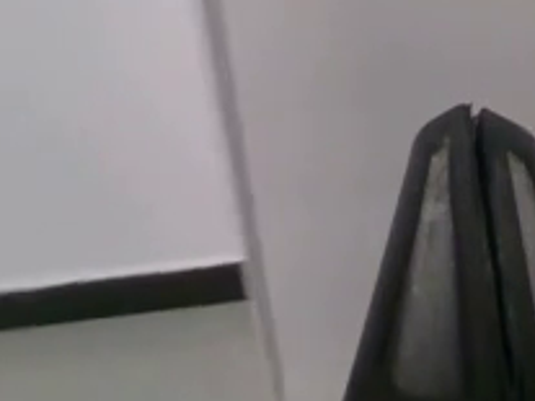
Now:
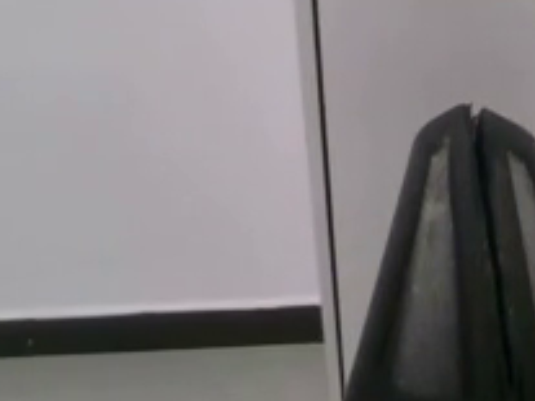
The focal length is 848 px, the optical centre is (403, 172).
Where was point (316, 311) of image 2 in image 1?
[235, 270]
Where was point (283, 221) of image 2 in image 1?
[204, 180]
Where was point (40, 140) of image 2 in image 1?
out of view
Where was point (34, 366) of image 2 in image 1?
out of view
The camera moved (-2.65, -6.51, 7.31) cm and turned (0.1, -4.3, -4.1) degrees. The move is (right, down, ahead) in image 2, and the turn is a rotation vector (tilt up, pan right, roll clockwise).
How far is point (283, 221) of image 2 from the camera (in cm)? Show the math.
Same point in image 1: (204, 180)
Lens distortion: small
With the camera's turn undone = (204, 180) rotated by (-0.1, 4.3, 4.1) degrees = (270, 170)
Shift in y = 170 - 221 = -51 px
Pixels from centre = 170 - 172 = -2 px
Depth = (focal length · move down - pixels from centre · move ahead) / shift = (848 · (-6.51) - (-2) · 7.31) / (-51) = (-5520.48 - (-14.62)) / (-51) = -5505.86 / (-51) = 108.0 cm
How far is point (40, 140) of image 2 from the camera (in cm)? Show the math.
Same point in image 1: out of view, so can't triangulate
Depth by eye ≈ 95.1 cm
